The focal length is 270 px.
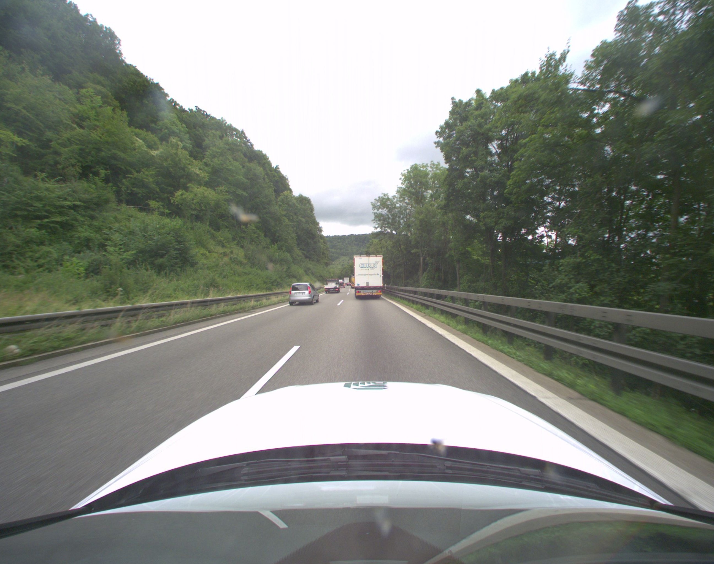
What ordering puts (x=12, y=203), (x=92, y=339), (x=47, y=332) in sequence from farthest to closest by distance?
(x=12, y=203), (x=92, y=339), (x=47, y=332)

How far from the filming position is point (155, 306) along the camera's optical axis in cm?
933

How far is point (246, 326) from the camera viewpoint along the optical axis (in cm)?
943

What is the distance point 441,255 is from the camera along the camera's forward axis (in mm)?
27648

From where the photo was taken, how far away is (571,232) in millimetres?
9166

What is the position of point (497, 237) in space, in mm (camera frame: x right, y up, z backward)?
(9168, 2882, -18062)

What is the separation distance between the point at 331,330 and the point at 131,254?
25.1 meters

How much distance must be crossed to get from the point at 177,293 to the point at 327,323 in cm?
1311

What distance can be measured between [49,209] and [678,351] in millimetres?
36452

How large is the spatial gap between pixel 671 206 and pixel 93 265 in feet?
105

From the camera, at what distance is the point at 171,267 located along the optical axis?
24.4m

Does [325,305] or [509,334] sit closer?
[509,334]

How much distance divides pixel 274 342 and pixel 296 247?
6454 cm

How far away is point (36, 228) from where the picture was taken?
57.9 ft

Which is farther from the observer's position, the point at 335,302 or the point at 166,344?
the point at 335,302

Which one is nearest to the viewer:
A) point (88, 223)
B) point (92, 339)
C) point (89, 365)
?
point (89, 365)

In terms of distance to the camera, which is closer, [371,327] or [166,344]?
[166,344]

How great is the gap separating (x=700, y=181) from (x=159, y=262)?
3045 cm

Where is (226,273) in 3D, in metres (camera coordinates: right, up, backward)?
(-14.33, 0.68, -28.25)

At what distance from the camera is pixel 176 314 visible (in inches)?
388

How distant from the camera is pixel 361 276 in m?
22.9

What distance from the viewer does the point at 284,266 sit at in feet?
131

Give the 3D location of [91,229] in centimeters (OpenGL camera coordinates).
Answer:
(-2407, 444, -2382)
